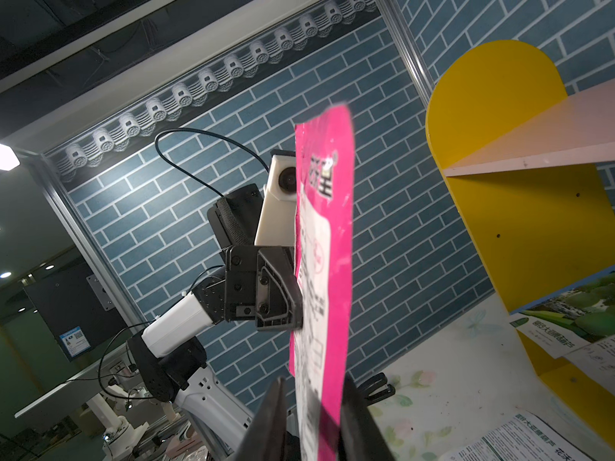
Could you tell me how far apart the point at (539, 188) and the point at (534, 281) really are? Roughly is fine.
Somewhere around 0.15 m.
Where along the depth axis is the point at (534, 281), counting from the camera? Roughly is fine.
I'd estimate 0.45 m.
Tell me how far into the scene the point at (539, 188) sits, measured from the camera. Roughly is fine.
Estimated at 0.43 m.
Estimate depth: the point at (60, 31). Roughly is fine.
I'd estimate 1.44 m.
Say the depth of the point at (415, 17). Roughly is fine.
I'd say 0.74 m.
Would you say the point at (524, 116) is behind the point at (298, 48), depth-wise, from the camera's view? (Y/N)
N
